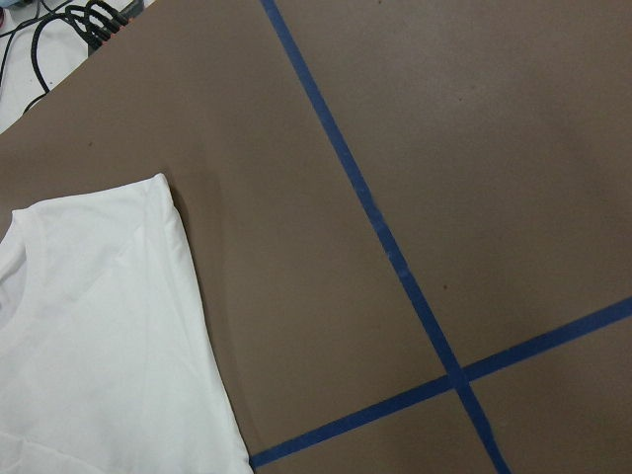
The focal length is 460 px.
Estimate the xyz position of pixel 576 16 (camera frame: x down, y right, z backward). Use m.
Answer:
(-0.141, 0.167, -0.292)

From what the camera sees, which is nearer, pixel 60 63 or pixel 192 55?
pixel 192 55

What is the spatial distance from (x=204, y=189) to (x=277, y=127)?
0.082 metres

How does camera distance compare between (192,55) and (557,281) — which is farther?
(192,55)

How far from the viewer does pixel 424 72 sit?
32.6cm

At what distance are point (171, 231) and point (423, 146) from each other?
22.1 cm

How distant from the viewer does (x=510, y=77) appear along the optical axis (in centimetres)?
30.5

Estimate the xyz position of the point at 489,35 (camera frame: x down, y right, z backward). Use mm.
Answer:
(-137, 117, -311)

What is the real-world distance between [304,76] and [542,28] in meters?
0.169

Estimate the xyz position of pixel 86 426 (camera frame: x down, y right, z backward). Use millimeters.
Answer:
(175, -212, -419)

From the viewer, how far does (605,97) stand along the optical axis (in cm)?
28.4

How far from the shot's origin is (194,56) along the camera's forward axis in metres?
0.399

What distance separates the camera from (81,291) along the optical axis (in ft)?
1.409

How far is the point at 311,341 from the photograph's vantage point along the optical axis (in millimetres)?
345

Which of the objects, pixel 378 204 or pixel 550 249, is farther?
pixel 378 204

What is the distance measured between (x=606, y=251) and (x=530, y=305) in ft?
0.182

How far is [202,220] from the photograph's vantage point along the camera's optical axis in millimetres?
387

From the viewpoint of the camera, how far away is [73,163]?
44.4 cm

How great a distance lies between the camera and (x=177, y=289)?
0.389 m

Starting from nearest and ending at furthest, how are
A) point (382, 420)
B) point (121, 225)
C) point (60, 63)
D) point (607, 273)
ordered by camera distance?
point (607, 273), point (382, 420), point (121, 225), point (60, 63)

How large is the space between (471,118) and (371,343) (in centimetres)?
17.2

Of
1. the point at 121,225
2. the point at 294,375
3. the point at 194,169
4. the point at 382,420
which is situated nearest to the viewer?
the point at 382,420

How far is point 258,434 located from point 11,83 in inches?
23.85
